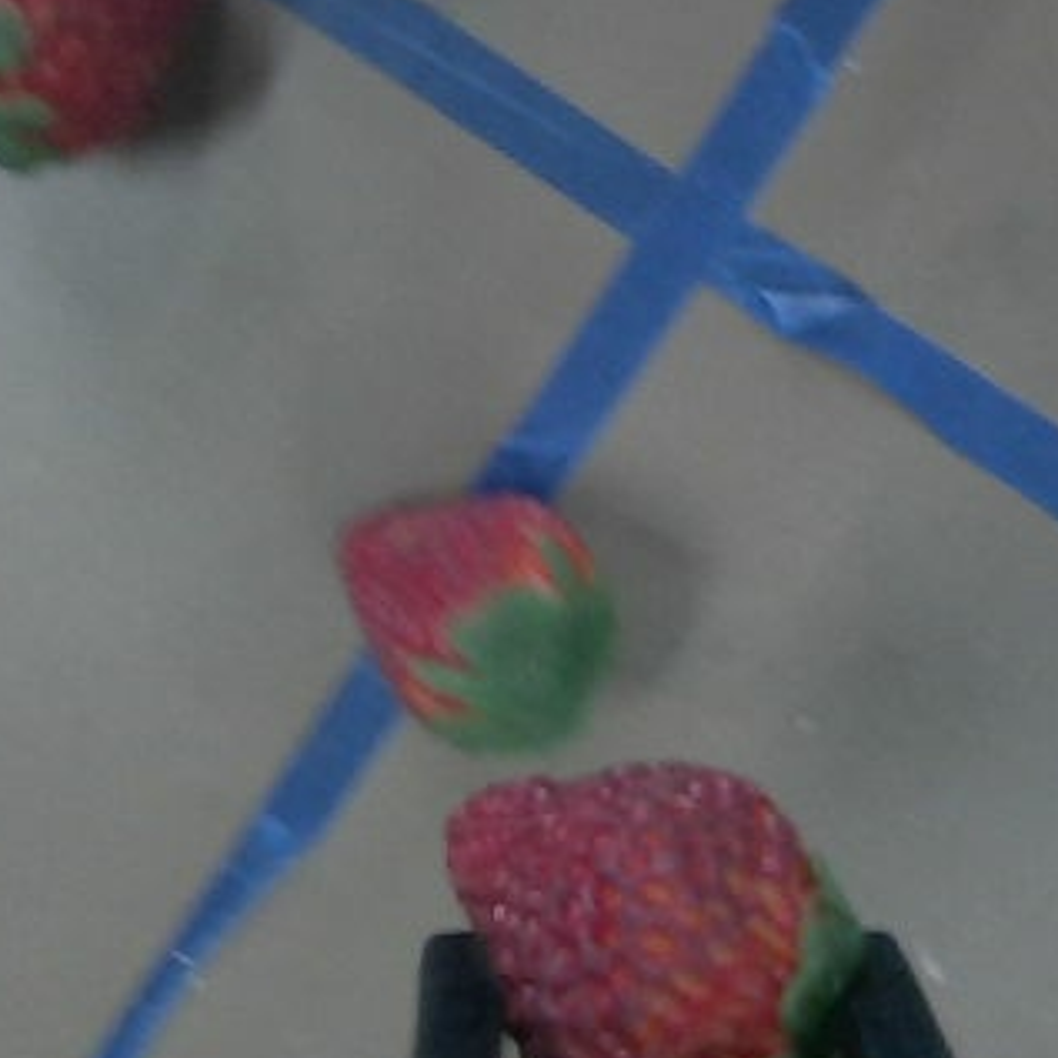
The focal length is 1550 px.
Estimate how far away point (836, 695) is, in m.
0.21
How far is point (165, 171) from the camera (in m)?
0.20
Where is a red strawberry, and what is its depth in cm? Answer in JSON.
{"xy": [669, 942], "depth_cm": 13.2}
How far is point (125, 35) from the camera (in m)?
0.17
